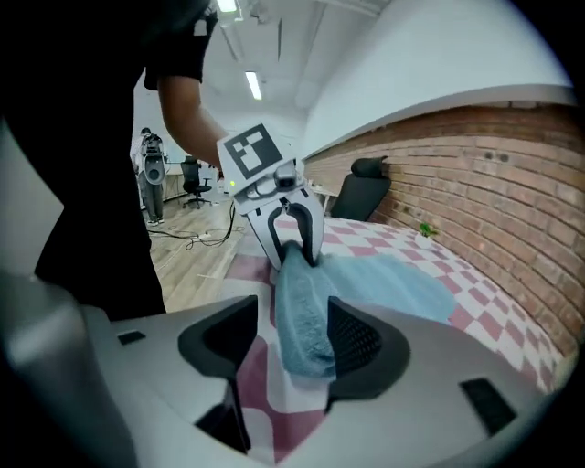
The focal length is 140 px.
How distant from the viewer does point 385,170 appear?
2.871ft

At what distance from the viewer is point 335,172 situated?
1.810 metres

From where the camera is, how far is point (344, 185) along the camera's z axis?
3.861 feet

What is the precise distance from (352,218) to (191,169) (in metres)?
3.372

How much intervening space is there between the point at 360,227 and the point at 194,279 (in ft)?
4.269

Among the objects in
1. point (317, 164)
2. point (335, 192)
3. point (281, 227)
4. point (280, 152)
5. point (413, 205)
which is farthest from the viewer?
point (317, 164)

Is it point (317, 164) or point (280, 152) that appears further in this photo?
point (317, 164)

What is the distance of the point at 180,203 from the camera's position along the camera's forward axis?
284.1cm

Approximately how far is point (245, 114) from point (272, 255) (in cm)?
497.3

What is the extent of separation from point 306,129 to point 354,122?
3.105m

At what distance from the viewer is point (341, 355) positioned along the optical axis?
2.47 inches

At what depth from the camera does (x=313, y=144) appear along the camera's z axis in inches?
101.36

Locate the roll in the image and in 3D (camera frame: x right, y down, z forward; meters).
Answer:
[305,310], at (0.010, 0.066, 0.104)

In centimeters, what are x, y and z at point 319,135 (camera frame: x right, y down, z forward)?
(46.3, -173.4, 220.4)

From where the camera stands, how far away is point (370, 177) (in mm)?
894

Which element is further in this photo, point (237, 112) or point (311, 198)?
point (237, 112)

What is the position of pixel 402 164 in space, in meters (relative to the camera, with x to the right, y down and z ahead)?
(0.705, -0.427, 0.708)

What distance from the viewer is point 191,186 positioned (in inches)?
98.96
